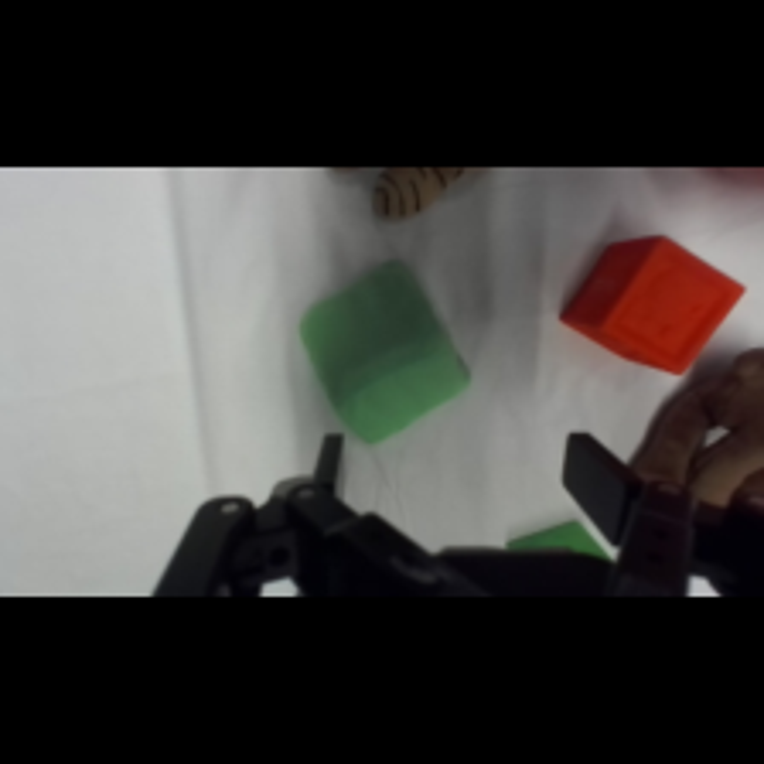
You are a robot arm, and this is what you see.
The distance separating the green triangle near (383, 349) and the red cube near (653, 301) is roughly 5.8 in.
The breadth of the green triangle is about 2.9 in.
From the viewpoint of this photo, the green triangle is 8.5 in away.
